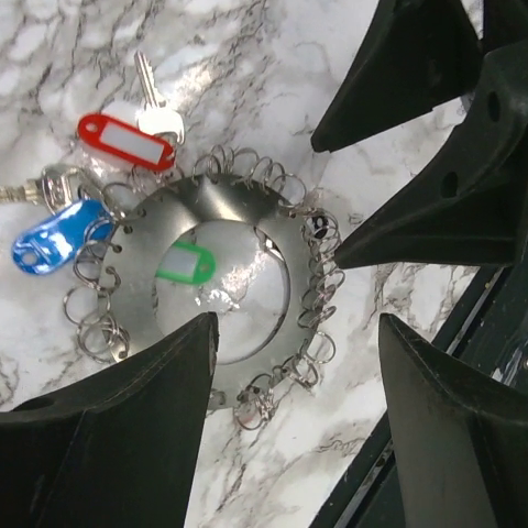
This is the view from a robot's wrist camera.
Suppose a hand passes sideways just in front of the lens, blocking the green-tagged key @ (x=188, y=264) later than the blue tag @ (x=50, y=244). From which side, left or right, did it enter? Left
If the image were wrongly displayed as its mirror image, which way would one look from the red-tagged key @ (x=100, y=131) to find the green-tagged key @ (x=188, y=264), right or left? Left
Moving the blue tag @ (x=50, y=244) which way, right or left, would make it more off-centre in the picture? Left
